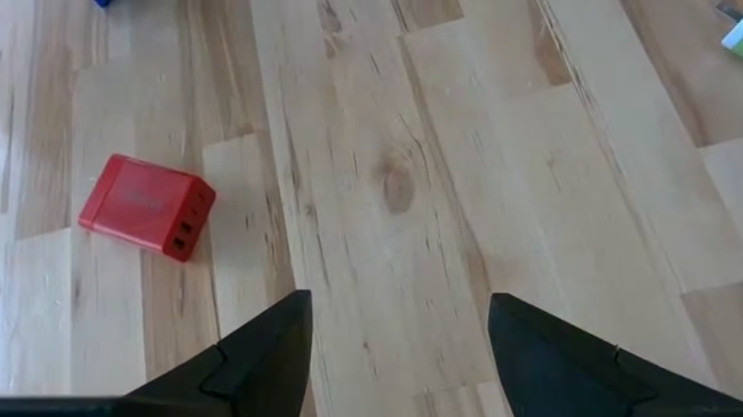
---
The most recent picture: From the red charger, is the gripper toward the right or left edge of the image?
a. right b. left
a
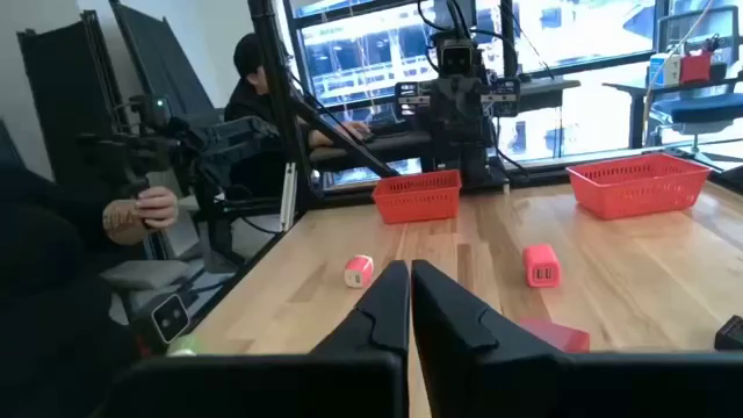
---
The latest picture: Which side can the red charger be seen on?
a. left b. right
b
